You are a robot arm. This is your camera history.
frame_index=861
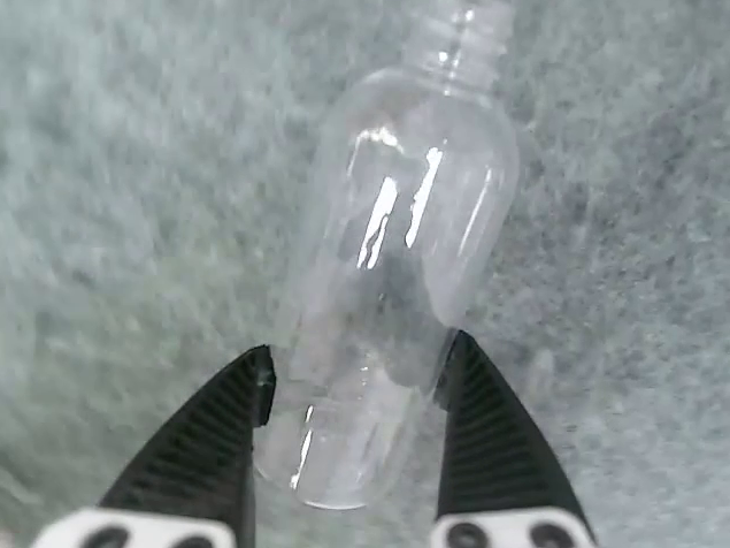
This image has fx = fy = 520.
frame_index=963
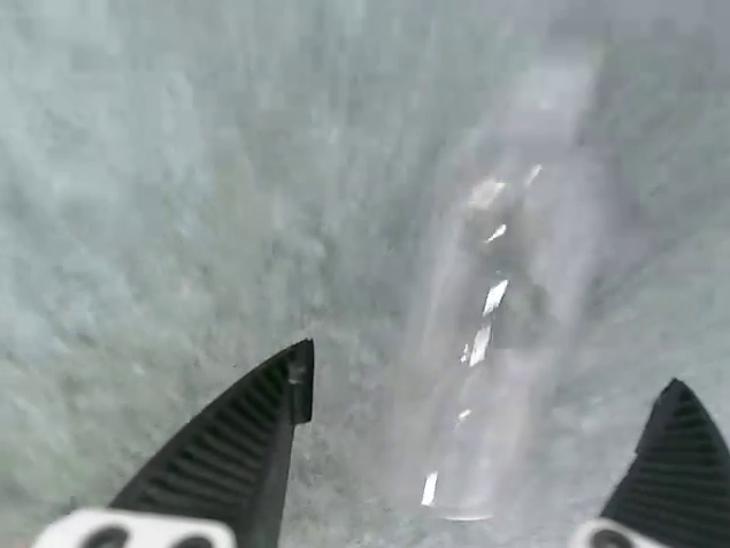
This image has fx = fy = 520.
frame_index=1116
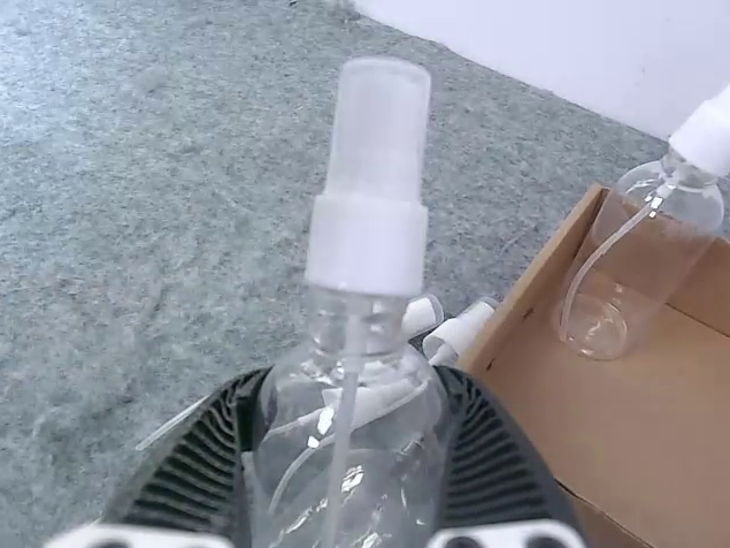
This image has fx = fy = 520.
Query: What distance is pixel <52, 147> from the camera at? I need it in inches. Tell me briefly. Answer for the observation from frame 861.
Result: Around 5.1 inches.
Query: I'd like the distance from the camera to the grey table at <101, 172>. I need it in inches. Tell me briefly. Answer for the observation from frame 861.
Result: Approximately 5.2 inches.
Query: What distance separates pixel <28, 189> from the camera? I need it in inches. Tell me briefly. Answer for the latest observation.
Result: Estimated at 11.6 inches.
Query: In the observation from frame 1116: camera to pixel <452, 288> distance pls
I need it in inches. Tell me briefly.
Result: Close to 11.8 inches.
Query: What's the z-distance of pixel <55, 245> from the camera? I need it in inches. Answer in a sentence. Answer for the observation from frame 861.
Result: That's 5.5 inches.
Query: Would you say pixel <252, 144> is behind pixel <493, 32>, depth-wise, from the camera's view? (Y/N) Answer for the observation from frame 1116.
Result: N
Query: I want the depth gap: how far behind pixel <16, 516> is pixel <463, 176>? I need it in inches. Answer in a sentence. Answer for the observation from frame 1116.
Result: That's about 6.1 inches.
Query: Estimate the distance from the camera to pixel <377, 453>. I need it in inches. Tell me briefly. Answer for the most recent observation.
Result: About 4.0 inches from the camera.
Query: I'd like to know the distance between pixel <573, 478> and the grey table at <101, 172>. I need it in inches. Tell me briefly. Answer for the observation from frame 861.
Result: Around 6.5 inches.
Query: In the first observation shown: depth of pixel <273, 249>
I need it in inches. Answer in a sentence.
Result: That's 5.4 inches.
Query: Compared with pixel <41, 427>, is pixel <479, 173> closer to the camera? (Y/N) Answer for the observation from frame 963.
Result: Y
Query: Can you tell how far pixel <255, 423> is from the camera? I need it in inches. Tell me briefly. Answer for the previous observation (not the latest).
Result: 4.0 inches or so.
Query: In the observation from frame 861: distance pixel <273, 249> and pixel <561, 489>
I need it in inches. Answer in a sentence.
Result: It comes to 3.5 inches.
